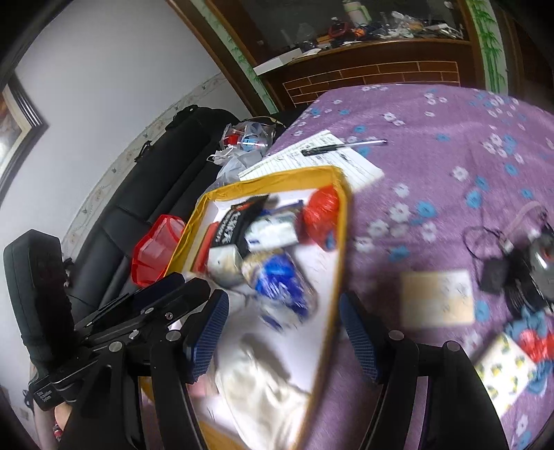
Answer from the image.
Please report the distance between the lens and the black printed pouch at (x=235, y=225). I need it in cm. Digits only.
25

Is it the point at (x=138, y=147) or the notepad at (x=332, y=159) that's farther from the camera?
point at (x=138, y=147)

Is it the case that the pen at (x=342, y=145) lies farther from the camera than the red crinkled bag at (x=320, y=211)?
yes

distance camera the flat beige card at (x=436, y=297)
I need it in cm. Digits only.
13

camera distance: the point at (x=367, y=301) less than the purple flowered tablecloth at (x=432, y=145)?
yes

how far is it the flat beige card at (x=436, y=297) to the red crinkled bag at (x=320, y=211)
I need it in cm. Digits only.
14

